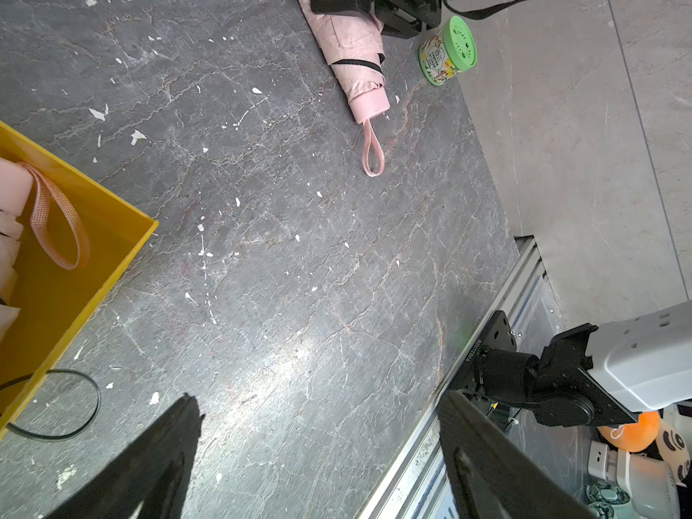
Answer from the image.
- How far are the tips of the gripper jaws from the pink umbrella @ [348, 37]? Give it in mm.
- 320mm
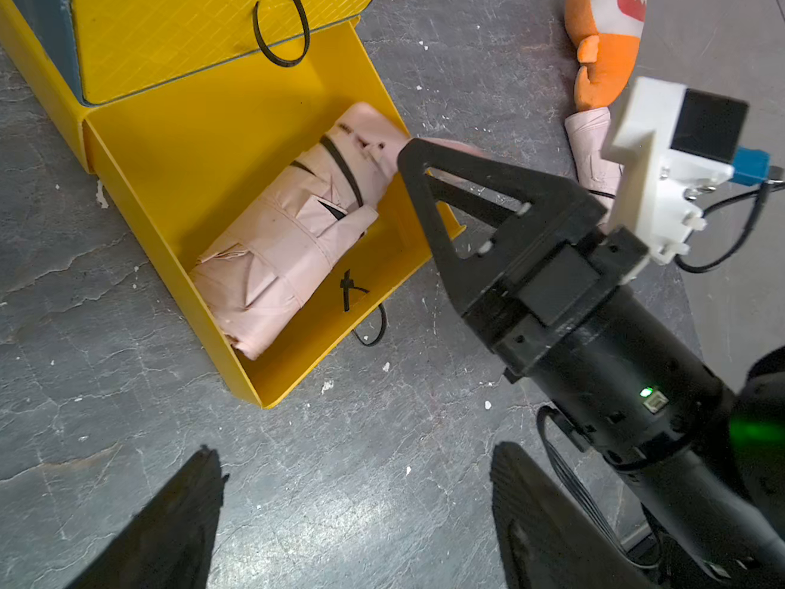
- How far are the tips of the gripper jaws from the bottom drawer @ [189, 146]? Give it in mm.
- 234mm
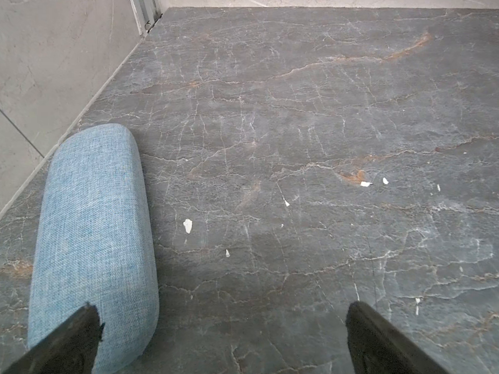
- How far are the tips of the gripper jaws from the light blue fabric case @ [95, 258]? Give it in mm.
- 79mm
